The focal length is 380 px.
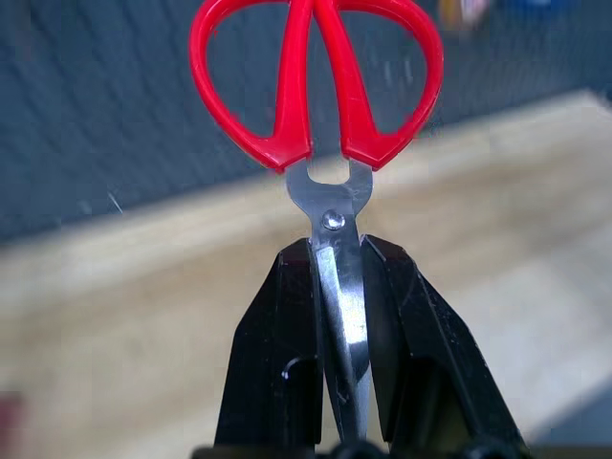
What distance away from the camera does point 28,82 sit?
0.231 metres

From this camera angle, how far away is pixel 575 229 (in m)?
0.347

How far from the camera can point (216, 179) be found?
0.346m

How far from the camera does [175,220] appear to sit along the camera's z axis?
1.098 ft

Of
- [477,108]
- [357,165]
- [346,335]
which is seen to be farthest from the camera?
[477,108]

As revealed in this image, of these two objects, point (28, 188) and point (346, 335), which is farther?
point (28, 188)

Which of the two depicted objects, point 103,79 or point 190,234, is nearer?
point 103,79

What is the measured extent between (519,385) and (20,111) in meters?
0.375

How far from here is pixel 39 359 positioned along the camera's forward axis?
0.250 meters

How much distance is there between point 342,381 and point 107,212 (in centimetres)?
30.1

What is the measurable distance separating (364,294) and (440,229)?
27.4cm

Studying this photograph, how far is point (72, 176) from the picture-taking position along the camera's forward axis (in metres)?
0.285

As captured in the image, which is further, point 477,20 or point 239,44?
point 477,20

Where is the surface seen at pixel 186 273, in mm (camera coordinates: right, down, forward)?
(-94, 33, 299)

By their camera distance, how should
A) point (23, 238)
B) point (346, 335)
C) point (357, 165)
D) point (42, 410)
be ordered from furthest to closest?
1. point (23, 238)
2. point (42, 410)
3. point (357, 165)
4. point (346, 335)

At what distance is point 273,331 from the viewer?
0.218ft

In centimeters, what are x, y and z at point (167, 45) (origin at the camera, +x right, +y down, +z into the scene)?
(-9.3, -12.5, 25.0)

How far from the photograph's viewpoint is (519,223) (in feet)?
1.152

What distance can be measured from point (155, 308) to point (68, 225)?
4.43 inches

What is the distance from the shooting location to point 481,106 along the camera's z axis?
0.441 m

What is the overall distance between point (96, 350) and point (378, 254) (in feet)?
0.800

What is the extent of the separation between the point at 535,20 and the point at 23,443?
0.544 metres

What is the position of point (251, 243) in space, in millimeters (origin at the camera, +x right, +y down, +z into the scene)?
(-46, 10, 321)
